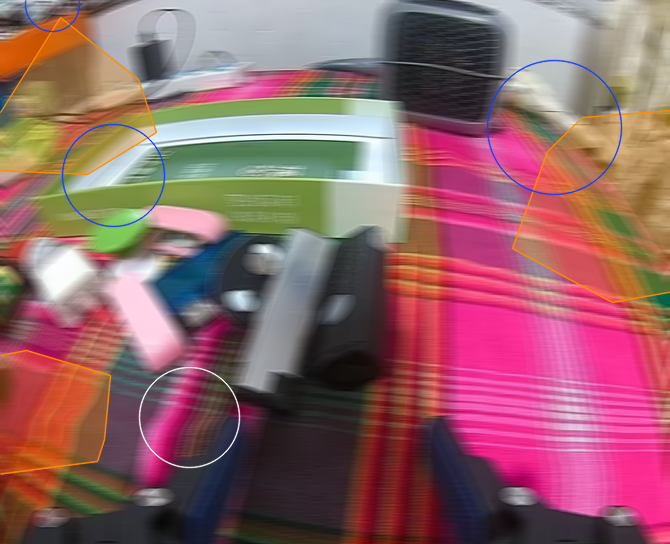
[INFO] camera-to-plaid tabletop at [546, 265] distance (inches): 7.3
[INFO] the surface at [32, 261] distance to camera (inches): 6.3
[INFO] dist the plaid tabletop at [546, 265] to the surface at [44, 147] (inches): 20.3
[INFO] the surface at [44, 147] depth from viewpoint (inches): 13.0
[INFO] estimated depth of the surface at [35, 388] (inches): 4.9
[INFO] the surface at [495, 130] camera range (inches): 13.3
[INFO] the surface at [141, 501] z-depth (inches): 2.5
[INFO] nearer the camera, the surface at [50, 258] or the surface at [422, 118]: surface at [50, 258]
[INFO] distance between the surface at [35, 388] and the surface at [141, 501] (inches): 4.5
